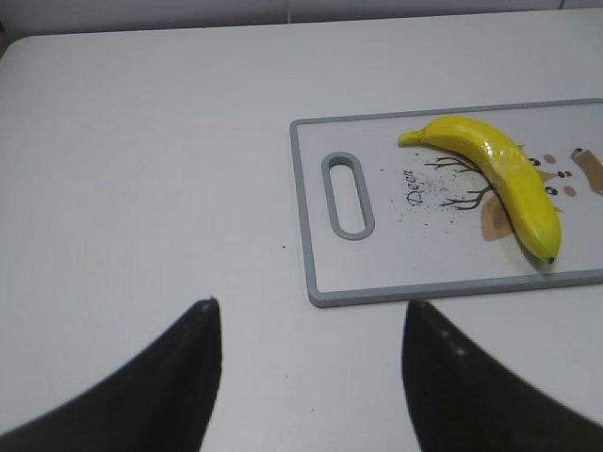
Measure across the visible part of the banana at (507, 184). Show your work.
Physical size ≈ 16.0 cm
Edge pixels: (431, 122), (560, 228)
Size in pixels = √((560 − 431)² + (228 − 122)²) = 167 px
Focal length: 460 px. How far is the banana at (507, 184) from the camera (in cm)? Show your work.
Depth = focal length × physical size ÷ size in pixels = 460 × 16.0 ÷ 167 = 44.1 cm
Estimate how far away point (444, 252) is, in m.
0.402
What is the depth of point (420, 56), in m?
0.596
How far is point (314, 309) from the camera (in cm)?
37.6
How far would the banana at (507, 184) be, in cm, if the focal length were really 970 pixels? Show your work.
Depth = focal length × physical size ÷ size in pixels = 970 × 16.0 ÷ 167 = 92.9 cm
